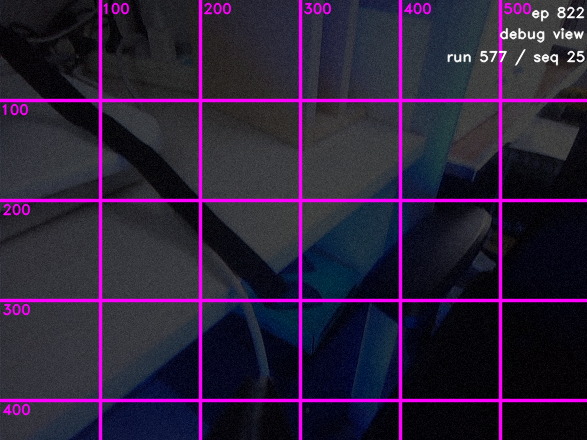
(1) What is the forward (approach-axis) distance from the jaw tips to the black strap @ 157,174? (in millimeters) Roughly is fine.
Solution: 246
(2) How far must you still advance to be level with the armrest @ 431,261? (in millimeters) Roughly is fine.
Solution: 326
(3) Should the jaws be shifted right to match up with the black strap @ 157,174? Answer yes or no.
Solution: No.
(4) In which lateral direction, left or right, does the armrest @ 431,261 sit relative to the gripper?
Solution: right
